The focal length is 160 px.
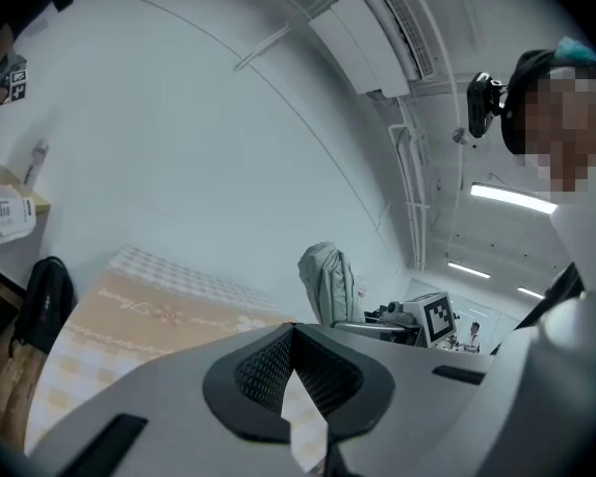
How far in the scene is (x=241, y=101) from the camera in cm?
79.5

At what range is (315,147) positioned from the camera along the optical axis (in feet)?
4.063

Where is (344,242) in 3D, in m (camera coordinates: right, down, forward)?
(0.541, 0.041, 1.780)

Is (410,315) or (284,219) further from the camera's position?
(284,219)

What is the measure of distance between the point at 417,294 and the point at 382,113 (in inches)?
174.00

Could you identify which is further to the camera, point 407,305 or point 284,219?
point 284,219

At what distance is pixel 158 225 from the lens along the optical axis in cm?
69.0

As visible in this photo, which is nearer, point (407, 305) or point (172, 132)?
point (407, 305)

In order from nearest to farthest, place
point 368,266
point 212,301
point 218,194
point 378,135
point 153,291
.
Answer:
point 153,291, point 212,301, point 218,194, point 378,135, point 368,266

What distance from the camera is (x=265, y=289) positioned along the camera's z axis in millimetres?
1228

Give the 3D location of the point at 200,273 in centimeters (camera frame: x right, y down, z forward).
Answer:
(-57.1, 20.2, 81.3)

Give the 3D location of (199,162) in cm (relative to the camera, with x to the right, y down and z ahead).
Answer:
(-55.8, -43.6, 75.9)

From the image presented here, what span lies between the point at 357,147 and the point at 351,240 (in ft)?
3.544

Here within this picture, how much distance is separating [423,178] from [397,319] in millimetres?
2354

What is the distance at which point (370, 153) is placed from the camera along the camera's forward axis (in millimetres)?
1779

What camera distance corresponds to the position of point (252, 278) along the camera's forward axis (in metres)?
1.130

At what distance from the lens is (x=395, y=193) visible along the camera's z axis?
8.120 feet

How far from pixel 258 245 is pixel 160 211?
65.8 cm

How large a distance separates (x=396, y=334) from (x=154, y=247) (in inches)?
42.01

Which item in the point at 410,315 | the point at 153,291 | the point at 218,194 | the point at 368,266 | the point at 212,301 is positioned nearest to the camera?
the point at 410,315

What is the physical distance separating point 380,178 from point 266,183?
5.772ft

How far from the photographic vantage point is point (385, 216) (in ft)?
7.711

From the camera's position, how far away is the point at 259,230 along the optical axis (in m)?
1.093
